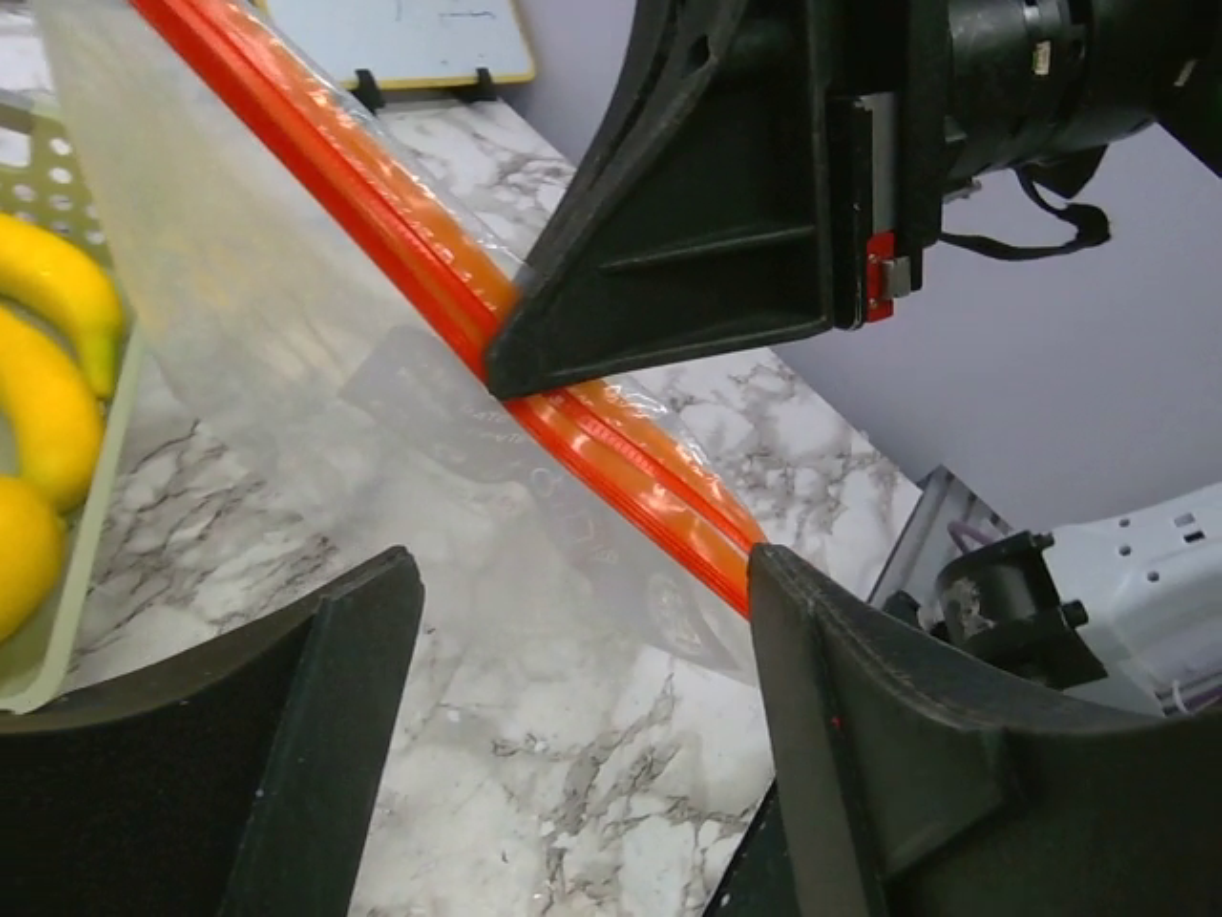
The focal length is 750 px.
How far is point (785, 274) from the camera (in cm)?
17.5
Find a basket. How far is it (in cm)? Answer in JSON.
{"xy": [44, 191], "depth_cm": 36.2}
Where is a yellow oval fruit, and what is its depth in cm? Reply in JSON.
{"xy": [48, 276], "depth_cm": 34.6}
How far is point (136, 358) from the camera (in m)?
0.290
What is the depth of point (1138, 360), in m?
0.598
